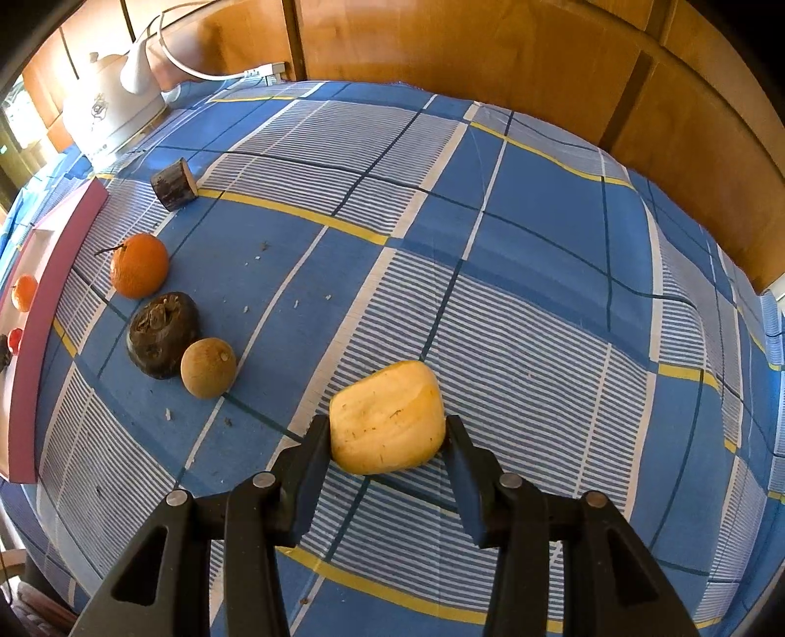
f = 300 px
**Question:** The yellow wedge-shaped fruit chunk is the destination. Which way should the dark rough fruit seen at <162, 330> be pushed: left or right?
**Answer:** right

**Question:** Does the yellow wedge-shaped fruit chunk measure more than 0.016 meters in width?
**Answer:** Yep.

